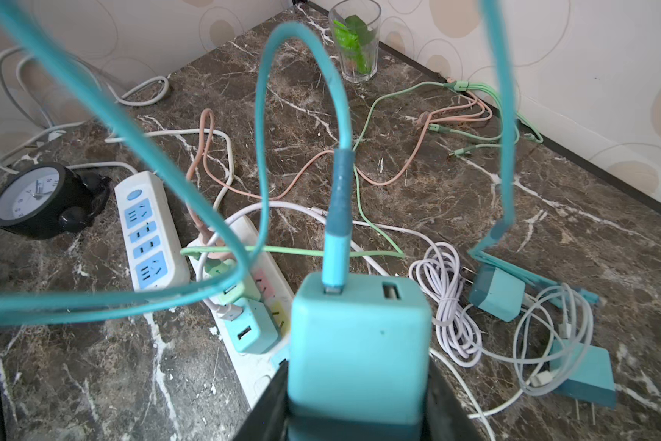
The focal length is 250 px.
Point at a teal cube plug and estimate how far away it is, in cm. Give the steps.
Pixel: (496, 292)
Edge pixels: (488, 312), (508, 273)
Apparent span = √((508 − 488)² + (312 − 273)²) = 44 px
Real span ≈ 4.4 cm
Depth = focal length × real span / apparent span = 250 × 4.4 / 44 = 25.0 cm
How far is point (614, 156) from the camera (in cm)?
35.1
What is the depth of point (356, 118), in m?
0.42
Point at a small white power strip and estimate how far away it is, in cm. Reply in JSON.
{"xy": [158, 264], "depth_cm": 30.3}
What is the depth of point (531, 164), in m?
0.36
